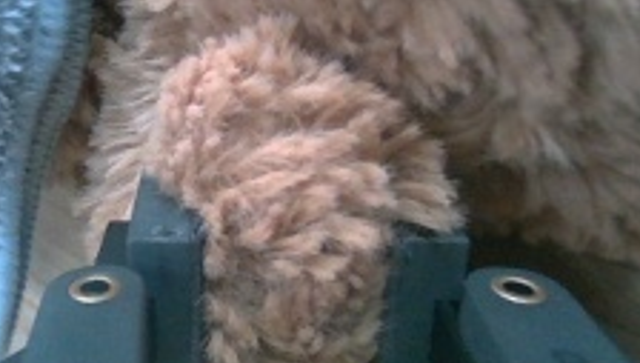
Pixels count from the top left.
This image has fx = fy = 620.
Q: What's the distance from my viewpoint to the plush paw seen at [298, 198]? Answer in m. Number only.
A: 0.08
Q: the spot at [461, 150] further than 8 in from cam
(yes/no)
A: no
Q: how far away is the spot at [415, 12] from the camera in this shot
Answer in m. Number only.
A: 0.07
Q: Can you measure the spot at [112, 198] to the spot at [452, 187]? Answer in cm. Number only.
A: 5
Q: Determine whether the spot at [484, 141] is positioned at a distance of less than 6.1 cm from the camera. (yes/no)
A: no
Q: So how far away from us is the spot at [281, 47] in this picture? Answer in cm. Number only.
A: 8
